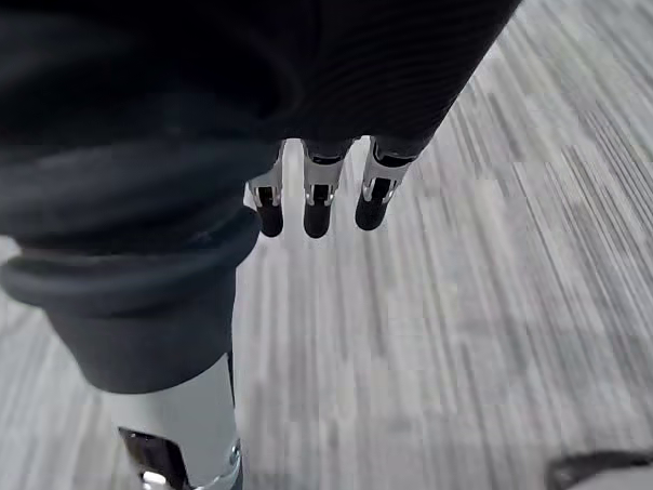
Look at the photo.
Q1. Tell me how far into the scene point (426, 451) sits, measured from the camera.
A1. 49.7 centimeters.

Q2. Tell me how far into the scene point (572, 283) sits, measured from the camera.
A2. 54.2 centimeters.

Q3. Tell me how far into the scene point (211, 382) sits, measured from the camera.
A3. 11.9 centimeters.

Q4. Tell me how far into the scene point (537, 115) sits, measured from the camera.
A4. 71.1 centimeters.

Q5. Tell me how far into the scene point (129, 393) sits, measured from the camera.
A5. 7.7 centimeters.

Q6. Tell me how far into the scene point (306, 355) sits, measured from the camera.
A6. 64.7 centimeters.

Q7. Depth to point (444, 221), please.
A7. 67.2 centimeters.

